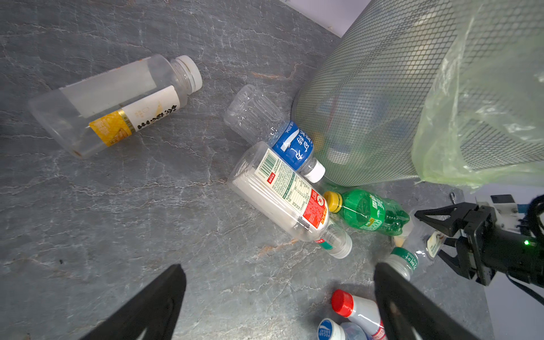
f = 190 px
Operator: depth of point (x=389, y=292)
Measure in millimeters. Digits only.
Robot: 82
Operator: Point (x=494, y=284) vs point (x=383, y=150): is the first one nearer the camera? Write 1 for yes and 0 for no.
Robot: 0
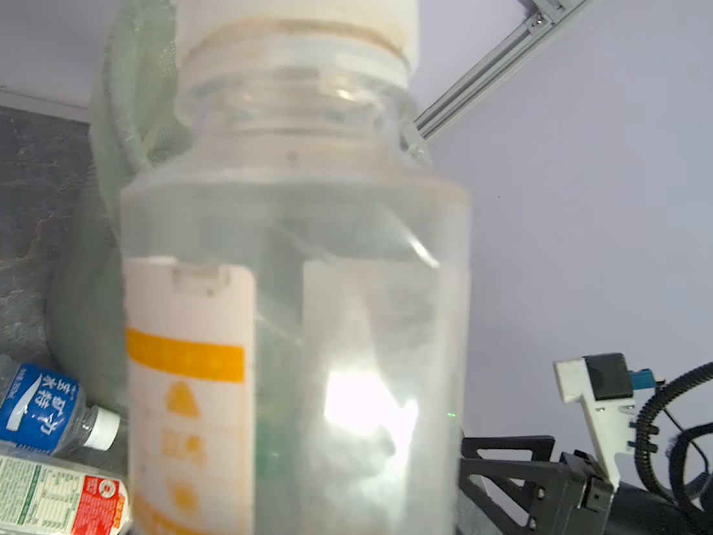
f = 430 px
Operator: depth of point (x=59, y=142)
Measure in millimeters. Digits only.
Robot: 454
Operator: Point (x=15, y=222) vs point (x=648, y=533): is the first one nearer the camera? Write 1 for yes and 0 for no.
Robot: 0
